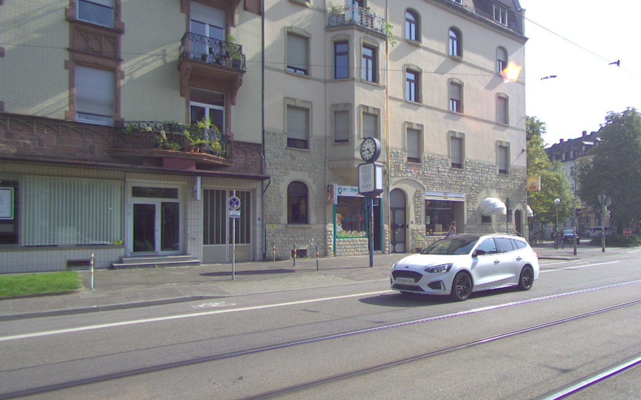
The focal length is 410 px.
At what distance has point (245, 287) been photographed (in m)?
11.8

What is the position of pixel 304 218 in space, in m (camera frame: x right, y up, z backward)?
(-0.77, -0.89, -20.42)

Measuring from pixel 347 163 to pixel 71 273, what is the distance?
12.3m

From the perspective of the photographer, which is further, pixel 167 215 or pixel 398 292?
pixel 167 215

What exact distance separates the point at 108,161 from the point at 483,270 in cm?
1290

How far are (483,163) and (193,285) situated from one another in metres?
22.3

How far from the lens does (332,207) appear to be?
68.2 ft

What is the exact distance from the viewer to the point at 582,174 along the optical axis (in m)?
45.0

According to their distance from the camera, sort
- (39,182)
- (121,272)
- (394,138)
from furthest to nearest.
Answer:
(394,138) → (39,182) → (121,272)

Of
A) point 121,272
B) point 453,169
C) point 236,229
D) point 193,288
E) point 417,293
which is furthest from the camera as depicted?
point 453,169

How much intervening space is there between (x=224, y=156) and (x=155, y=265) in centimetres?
517

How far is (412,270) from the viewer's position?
943 cm

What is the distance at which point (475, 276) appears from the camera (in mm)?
9104

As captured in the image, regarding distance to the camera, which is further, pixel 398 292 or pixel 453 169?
pixel 453 169

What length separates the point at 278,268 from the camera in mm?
15169

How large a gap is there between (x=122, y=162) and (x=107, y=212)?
1.96 m

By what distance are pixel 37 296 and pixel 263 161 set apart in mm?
10795

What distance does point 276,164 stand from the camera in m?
19.5

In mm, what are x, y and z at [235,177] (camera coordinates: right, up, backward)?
(-3669, 940, -18435)

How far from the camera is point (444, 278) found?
8870mm

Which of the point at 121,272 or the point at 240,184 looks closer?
the point at 121,272

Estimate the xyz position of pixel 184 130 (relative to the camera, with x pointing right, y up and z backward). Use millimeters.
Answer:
(-5138, 2533, -16390)

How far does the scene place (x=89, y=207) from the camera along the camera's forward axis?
1560 cm
